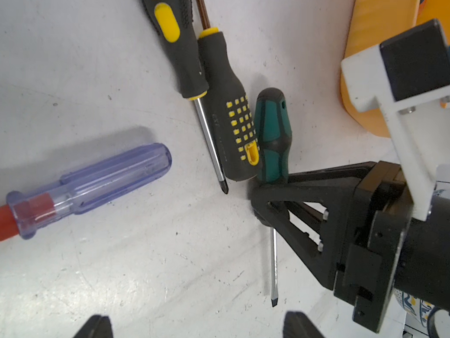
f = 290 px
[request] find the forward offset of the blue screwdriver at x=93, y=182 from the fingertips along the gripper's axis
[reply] 0.058 m
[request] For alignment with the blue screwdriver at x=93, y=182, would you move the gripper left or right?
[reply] Left
